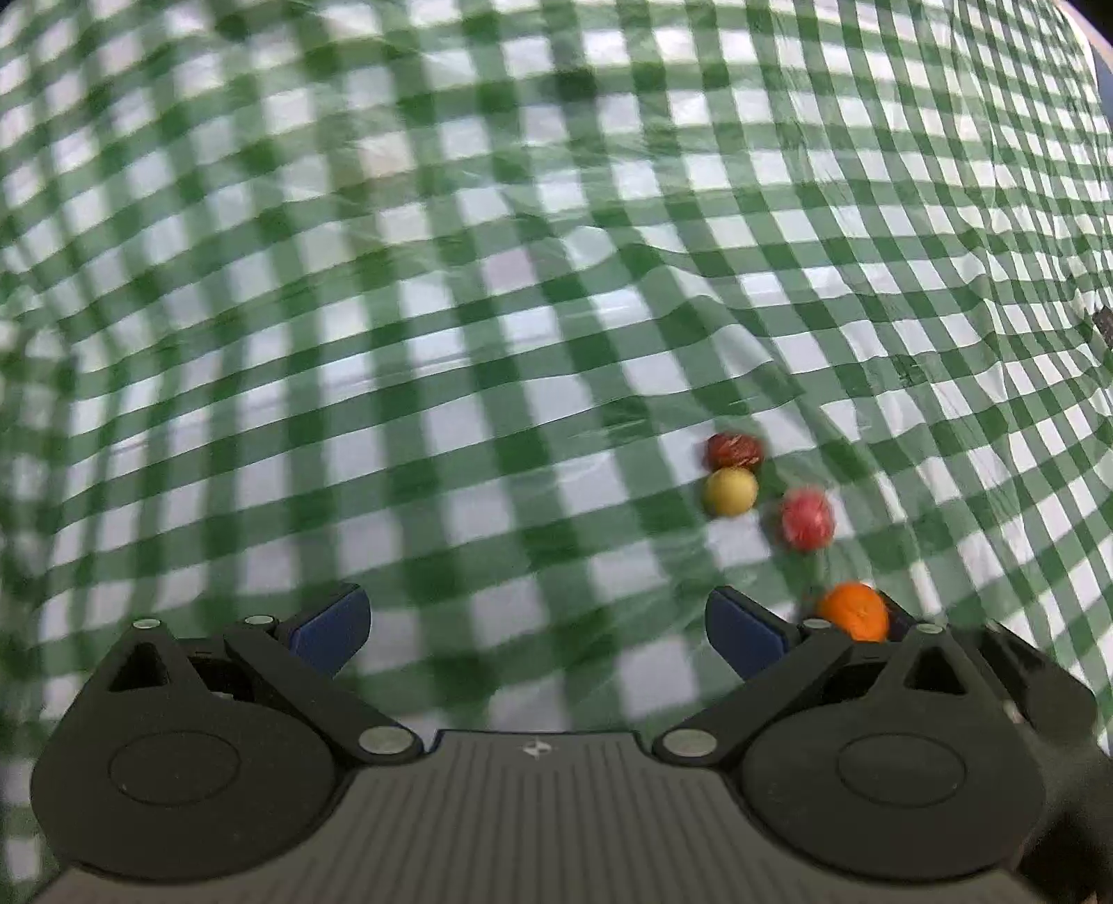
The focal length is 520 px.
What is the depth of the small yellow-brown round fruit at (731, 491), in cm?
26.0
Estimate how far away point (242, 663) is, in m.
0.074
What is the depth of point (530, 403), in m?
0.298
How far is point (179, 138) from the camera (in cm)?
25.5
